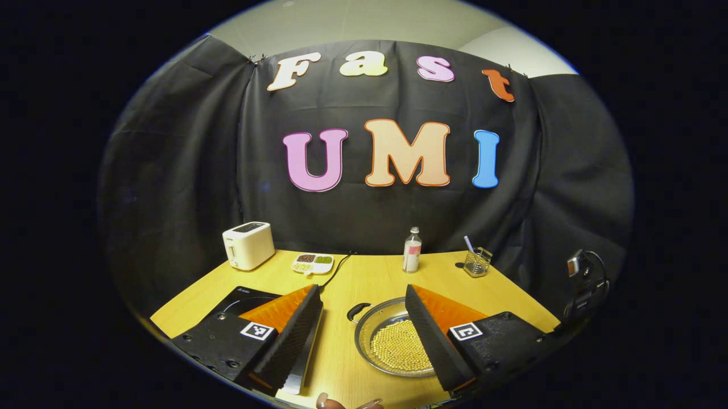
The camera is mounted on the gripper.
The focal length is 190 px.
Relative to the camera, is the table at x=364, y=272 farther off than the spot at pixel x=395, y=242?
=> Nope
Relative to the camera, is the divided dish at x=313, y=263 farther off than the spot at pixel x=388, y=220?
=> Nope
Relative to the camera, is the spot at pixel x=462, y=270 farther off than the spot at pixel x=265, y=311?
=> Yep
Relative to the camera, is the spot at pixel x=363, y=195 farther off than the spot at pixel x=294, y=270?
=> Yep
